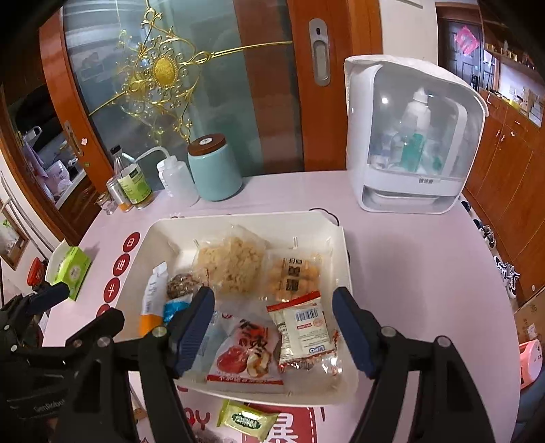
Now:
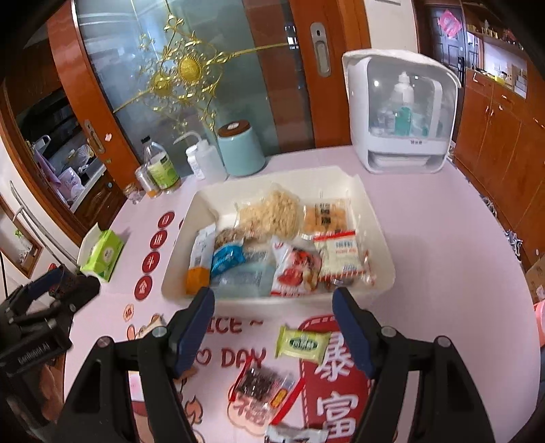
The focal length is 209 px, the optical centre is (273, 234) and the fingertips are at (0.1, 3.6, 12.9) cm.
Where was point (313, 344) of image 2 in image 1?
[255, 424]
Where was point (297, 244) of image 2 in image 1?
[253, 312]
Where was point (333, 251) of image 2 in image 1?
[293, 327]
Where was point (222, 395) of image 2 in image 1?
out of view
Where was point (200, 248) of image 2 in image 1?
[151, 291]
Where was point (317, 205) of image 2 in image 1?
[286, 261]
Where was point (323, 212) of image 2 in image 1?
[291, 271]
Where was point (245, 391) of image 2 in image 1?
out of view
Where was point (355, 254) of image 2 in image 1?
[323, 328]
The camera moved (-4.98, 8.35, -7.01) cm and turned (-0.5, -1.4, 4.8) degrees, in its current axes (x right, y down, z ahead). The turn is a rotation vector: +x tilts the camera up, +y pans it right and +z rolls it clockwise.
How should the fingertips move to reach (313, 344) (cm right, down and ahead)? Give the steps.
Match in image 1: (255, 424)
Lens distortion: too large to triangulate
Estimated depth ≈ 24.6 cm
Right of the camera ≈ 5.3 cm
Down from the camera ≈ 14.6 cm
Offset = (right, down, depth) − fingertips = (5.3, 14.6, 24.6) − (0.1, 3.6, 12.9) = (5.2, 11.0, 11.7) cm
Between the fingers? no
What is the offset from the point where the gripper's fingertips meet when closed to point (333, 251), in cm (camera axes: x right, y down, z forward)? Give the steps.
Match in image 1: (293, 327)
Lens distortion: too large to triangulate
Estimated depth ≈ 29.5 cm
Right of the camera ≈ 8.8 cm
Down from the camera ≈ 2.4 cm
Offset = (right, down, depth) − fingertips = (8.8, 2.4, 29.5) − (0.1, 3.6, 12.9) = (8.7, -1.2, 16.6) cm
Between the fingers? no
